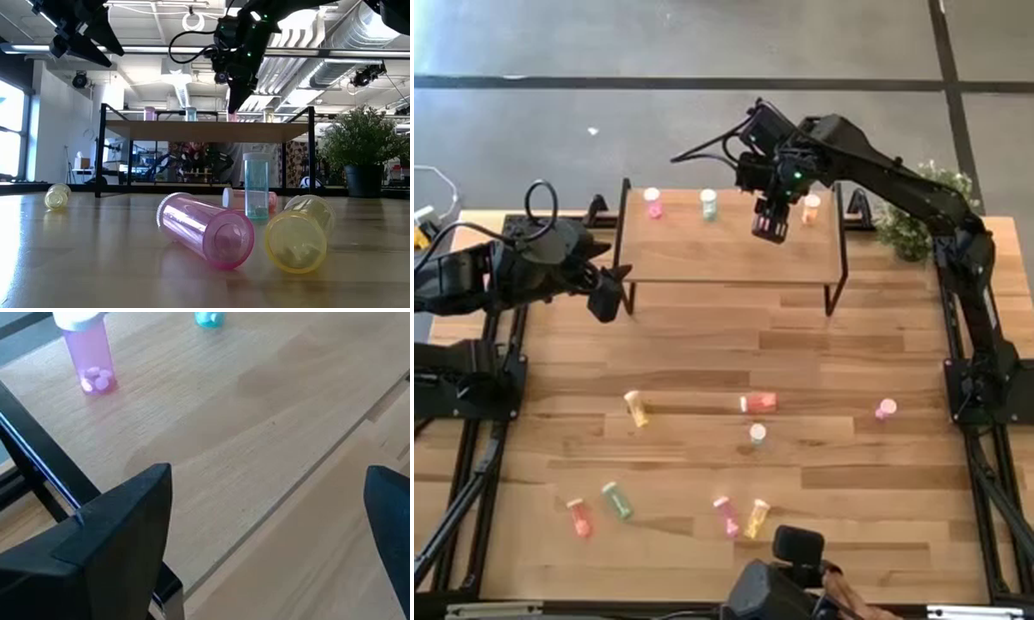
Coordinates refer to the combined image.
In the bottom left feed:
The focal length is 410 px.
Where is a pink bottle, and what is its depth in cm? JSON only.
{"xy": [86, 342], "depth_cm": 23.4}
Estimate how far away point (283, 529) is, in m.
0.370
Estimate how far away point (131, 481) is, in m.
0.092
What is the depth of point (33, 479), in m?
0.350
